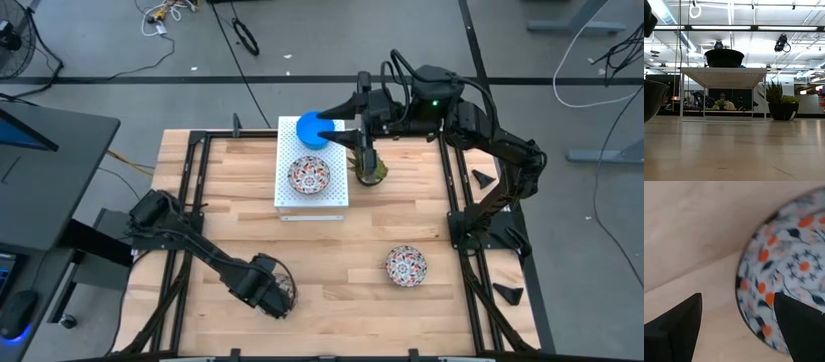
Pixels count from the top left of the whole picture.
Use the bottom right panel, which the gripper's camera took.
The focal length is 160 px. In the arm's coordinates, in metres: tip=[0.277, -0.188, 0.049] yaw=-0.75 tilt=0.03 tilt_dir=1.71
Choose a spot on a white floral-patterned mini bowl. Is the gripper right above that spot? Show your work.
White floral-patterned mini bowl: pixel (819, 262)
Where the gripper would land: (739, 299)
Error right in the picture ≈ 0.073 m
Error up in the picture ≈ 0.016 m
Picture right, in the arm's axes = (cos(yaw), sin(yaw)) = (cos(-0.75), sin(-0.75)) = (0.732, -0.682)
Picture up, in the arm's axes = (-sin(yaw), cos(yaw)) = (0.682, 0.732)
Move = error right * picture right + error up * picture up = 0.073 * (0.732, -0.682) + 0.016 * (0.682, 0.732) = (0.064, -0.038) m
Goal = tip + move = (0.277, -0.188) + (0.064, -0.038) = (0.341, -0.226) m
Distance to move = sqrt(0.064^2 + (-0.038)^2) = 0.074 m
Lined up (within 0.02 m)? 0.074 >= 0.02, so no
